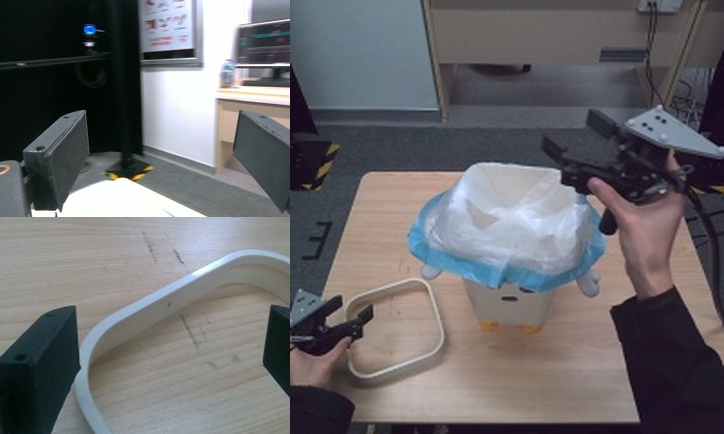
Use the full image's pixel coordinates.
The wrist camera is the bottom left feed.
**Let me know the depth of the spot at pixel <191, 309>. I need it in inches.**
7.8

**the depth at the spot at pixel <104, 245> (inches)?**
9.1

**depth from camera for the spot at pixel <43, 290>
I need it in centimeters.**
19.2

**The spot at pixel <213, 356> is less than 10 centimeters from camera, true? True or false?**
False

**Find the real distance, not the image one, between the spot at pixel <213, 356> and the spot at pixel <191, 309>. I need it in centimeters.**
3.9

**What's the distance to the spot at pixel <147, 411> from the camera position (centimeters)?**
15.0

